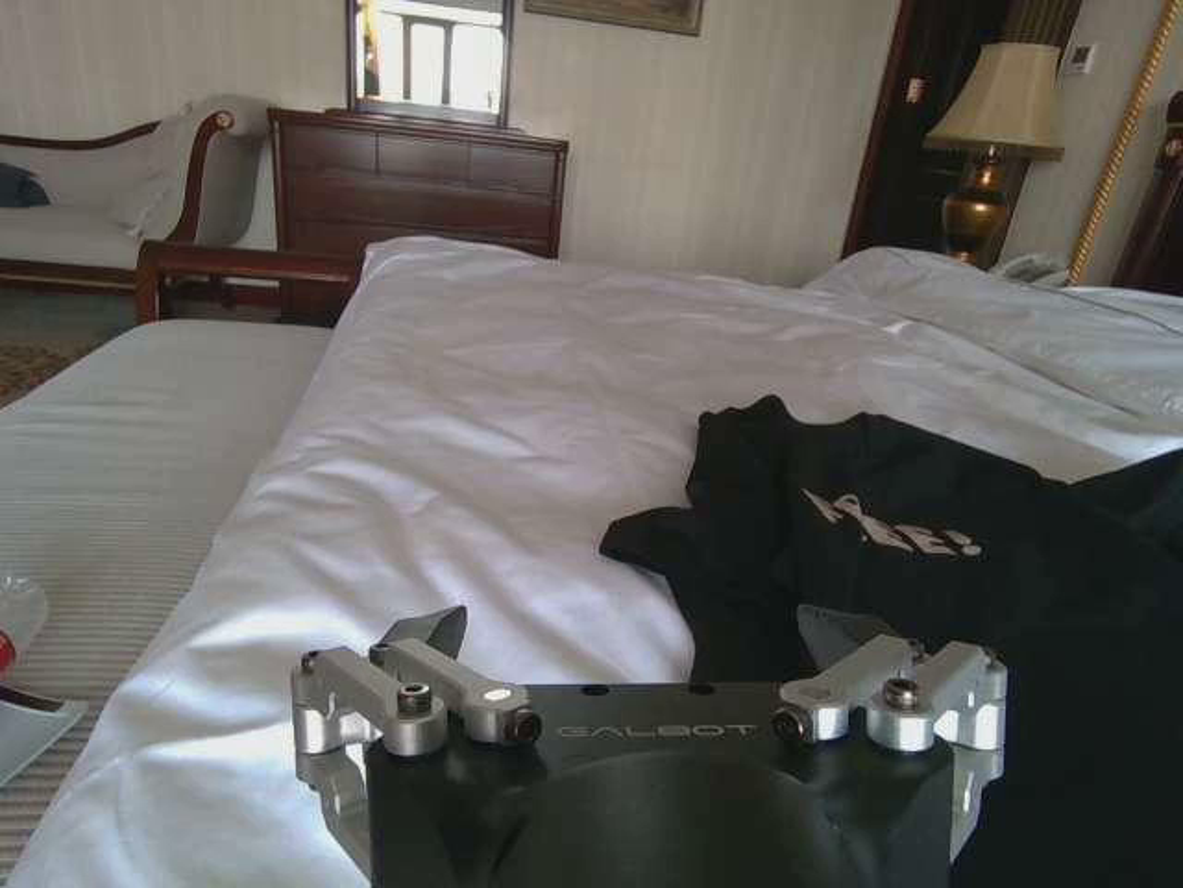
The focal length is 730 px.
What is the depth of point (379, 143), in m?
2.869
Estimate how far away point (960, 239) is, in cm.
254.9
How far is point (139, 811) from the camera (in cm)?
29.3
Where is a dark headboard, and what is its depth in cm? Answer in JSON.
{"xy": [1152, 258], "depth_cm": 207.0}
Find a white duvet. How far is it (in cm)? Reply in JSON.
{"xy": [503, 402], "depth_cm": 74.7}
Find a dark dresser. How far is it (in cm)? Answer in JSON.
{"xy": [363, 180], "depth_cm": 291.3}
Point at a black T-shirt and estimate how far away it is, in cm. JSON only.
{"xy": [877, 517], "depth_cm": 60.3}
